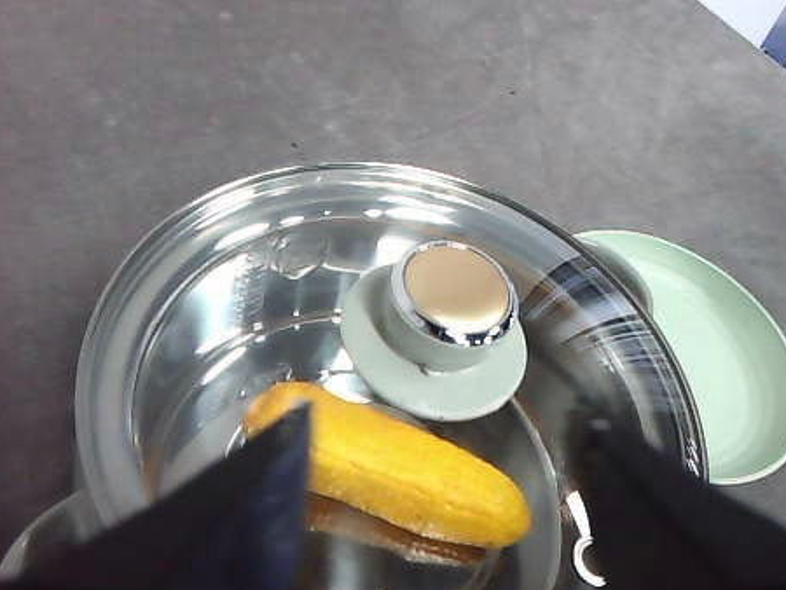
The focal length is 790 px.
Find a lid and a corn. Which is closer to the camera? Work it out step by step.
Lid: pixel (222, 309), depth ≈ 34.9 cm
Corn: pixel (372, 461), depth ≈ 29.9 cm
Depths: 29.9 < 34.9
Closer: corn
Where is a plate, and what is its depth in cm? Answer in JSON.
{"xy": [734, 353], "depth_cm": 56.2}
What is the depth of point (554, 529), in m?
0.348
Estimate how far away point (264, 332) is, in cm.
36.6
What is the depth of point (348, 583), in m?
0.340
